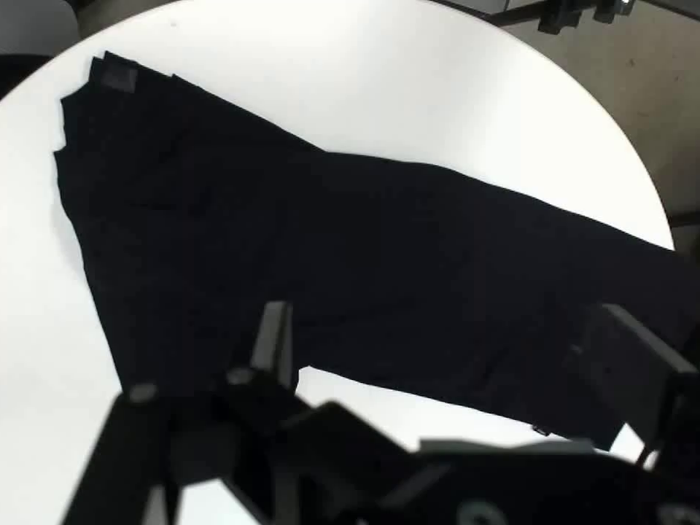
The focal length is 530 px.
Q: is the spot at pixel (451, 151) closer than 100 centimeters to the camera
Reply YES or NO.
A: YES
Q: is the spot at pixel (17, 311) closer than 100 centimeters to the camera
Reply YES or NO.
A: YES
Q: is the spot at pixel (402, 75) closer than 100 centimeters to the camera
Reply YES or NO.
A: YES
